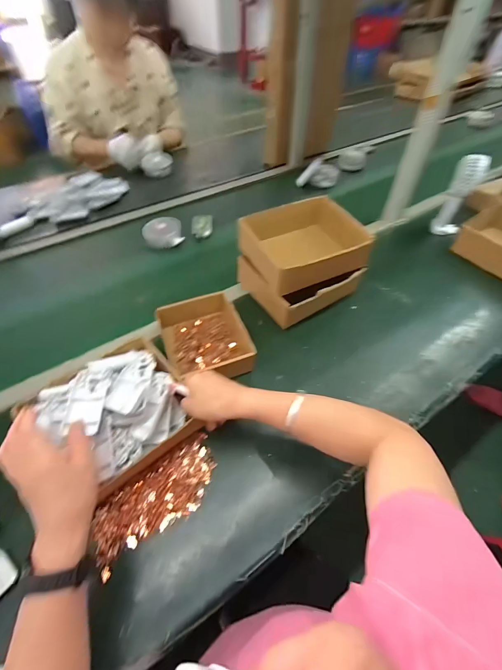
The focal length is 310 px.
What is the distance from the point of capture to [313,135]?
1.108 meters

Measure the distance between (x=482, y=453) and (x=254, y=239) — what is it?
121.2cm

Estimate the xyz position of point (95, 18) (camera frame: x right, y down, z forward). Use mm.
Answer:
(-450, -915, 896)

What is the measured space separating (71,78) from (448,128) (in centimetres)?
175.2

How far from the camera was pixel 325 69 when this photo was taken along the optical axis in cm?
98.2

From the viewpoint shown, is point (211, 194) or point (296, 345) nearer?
point (296, 345)

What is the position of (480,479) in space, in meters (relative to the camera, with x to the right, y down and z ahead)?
(0.835, 0.524, 1.126)

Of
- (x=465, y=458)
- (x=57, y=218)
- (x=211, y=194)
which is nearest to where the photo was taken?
(x=57, y=218)

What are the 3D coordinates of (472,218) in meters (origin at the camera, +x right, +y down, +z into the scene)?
(0.619, -0.327, 0.866)

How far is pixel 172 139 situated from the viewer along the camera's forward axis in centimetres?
116.0

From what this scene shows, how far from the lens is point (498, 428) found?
120.0 cm

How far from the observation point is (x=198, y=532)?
45.3 centimetres

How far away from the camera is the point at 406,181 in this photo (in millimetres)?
790

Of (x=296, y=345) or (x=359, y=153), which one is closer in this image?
(x=296, y=345)

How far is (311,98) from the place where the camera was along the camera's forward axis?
998 millimetres

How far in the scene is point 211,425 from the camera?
0.457 meters

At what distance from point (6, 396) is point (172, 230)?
48.8 centimetres

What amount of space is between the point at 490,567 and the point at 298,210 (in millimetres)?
611

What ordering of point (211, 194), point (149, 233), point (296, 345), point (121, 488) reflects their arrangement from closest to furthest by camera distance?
point (121, 488), point (296, 345), point (149, 233), point (211, 194)

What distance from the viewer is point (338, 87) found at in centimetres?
108.5

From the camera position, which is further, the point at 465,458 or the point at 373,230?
the point at 465,458

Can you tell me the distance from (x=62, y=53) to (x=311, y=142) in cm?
85.3

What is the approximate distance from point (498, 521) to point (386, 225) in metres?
1.070
